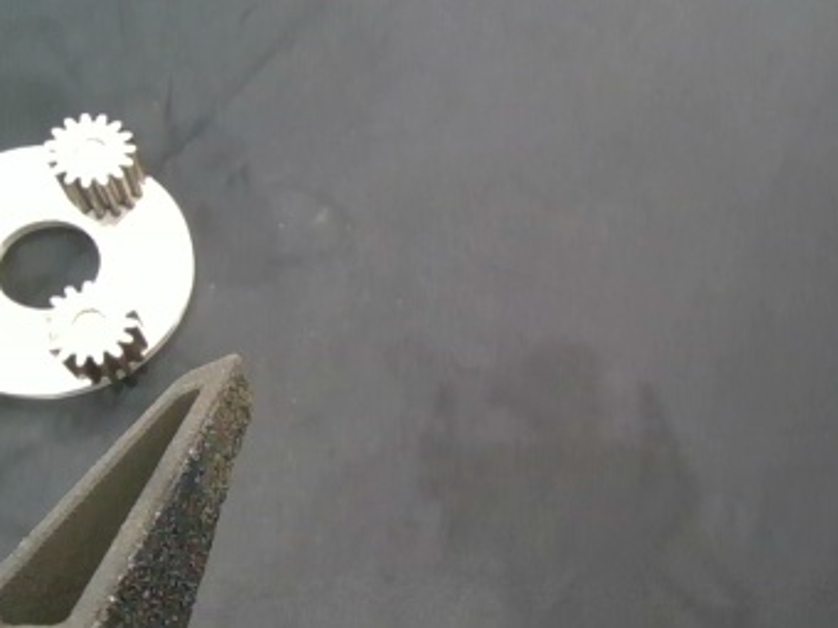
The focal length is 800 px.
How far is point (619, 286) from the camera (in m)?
0.451
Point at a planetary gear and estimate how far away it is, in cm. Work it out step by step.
Pixel: (97, 331)
Opposite edges: (53, 306), (136, 365)
Apparent span = √((136 − 53)² + (365 − 306)²) = 102 px
Physical span ≈ 4.7 cm
Depth = focal length × physical span ÷ apparent span = 800 × 4.7 ÷ 102 = 36.9 cm
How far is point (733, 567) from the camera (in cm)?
41.0
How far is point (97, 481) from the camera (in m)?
0.094
